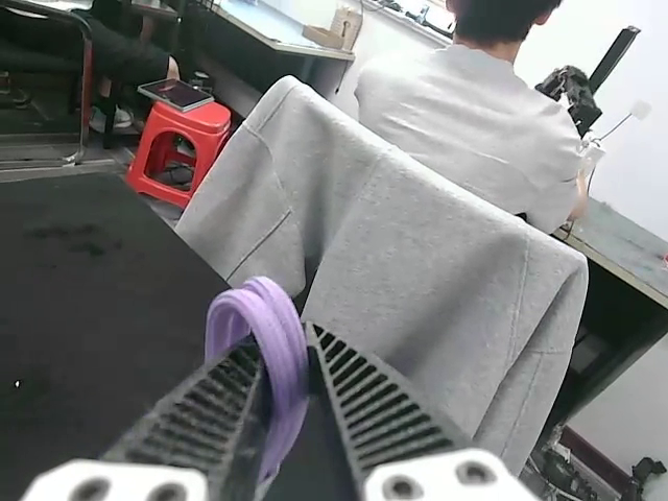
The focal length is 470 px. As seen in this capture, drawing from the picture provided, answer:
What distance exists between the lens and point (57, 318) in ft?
1.505

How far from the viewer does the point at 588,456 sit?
1743 mm

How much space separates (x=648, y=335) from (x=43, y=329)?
1.637m

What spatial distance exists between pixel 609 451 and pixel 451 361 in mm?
1494

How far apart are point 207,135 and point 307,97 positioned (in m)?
1.190

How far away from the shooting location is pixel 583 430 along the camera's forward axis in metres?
1.749

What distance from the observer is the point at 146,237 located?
59.1cm

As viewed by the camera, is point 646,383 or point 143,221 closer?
point 143,221

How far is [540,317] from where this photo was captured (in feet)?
1.793

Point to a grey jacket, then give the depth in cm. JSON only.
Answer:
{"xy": [416, 262], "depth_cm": 57.7}

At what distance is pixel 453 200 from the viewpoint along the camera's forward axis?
55.0 centimetres

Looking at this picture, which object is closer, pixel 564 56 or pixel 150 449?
pixel 150 449

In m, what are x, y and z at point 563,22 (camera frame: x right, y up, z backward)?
(0.825, 0.851, -1.754)

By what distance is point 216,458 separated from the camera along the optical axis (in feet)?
0.271

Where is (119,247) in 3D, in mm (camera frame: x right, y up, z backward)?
(-263, 4, -559)

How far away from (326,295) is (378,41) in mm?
1981

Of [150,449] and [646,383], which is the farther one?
[646,383]

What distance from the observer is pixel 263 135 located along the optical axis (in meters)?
0.658
